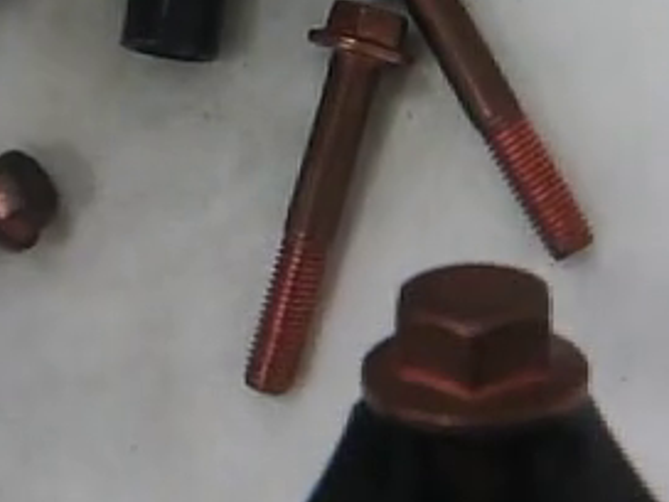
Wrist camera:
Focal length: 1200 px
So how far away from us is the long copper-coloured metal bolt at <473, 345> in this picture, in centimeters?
9.5 cm
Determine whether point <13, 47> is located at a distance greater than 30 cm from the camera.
no
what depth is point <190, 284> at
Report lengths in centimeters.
23.5 cm
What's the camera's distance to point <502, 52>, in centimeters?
22.3 cm
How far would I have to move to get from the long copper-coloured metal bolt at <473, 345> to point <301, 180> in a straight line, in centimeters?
13.3 cm
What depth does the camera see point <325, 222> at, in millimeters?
223 mm
